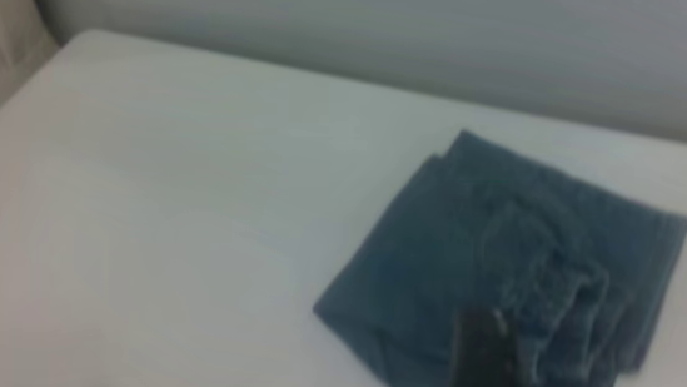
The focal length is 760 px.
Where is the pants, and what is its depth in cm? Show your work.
Pixel: (469, 269)
Edge pixels: (367, 238), (648, 348)
Apparent size = √((648 - 367)² + (348 - 238)²) = 302 px
Actual size ≈ 27.2 cm
Distance from the camera = focal length × actual size / apparent size = 760 × 27.2 / 302 = 68.5 cm
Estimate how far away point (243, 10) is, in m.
1.053
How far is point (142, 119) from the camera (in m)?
0.987
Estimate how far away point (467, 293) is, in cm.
69.0
